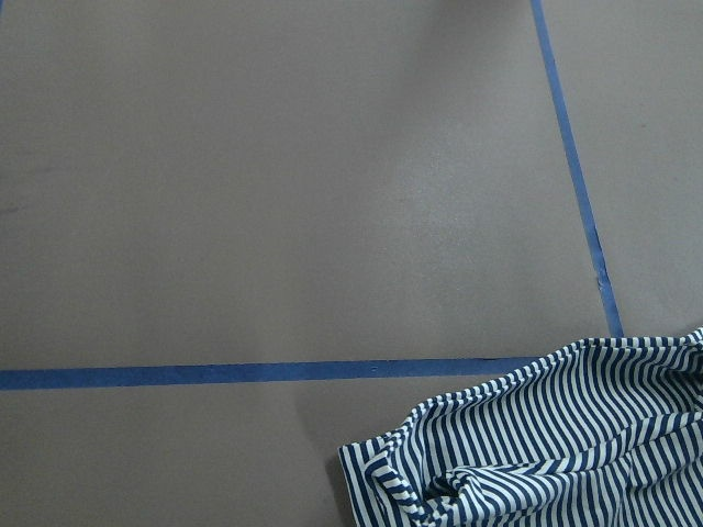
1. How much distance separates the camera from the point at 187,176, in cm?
31.2 centimetres or so.
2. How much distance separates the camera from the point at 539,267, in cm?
34.2 centimetres or so.
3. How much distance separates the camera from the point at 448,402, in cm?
28.8 centimetres or so.
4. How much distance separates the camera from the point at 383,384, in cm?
29.3 centimetres or so.
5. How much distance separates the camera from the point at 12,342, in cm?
26.1 centimetres or so.
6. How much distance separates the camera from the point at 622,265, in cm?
35.8 centimetres or so.
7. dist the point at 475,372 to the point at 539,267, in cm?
It comes to 8.9 centimetres.
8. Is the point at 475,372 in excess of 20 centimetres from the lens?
Yes.
